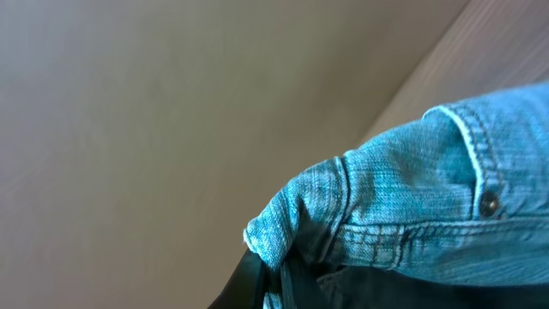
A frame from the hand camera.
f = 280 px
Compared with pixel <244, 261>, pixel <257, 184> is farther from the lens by 48.2 centimeters.
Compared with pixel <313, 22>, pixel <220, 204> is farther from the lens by 13.9 centimeters.
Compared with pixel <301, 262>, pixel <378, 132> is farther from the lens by 49.1 centimeters.
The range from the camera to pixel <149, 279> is 58.6 centimeters.
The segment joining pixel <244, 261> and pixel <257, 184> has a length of 48.3 centimeters.
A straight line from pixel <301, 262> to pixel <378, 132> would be 53.9 centimeters long.
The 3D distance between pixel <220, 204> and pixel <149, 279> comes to 23.3 centimeters.
